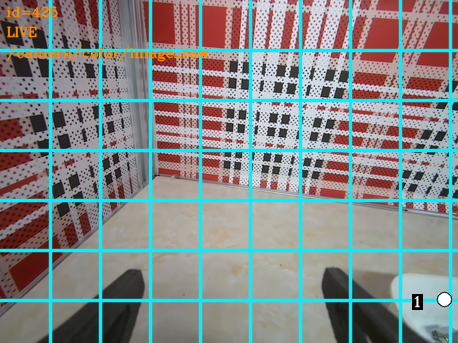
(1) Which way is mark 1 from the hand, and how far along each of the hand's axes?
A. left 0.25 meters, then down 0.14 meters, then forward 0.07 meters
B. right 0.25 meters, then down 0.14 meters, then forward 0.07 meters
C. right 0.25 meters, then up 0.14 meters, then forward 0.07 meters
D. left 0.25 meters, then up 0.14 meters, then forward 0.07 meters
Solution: B. right 0.25 meters, then down 0.14 meters, then forward 0.07 meters
